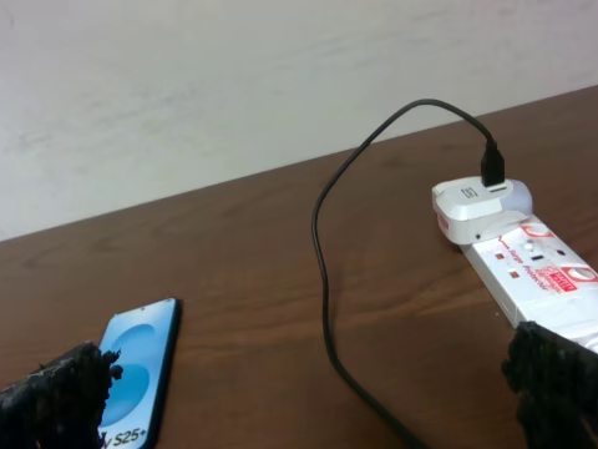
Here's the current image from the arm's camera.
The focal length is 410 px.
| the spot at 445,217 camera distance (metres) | 0.338 |
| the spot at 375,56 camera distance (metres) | 0.541 |
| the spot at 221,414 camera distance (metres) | 0.284 |
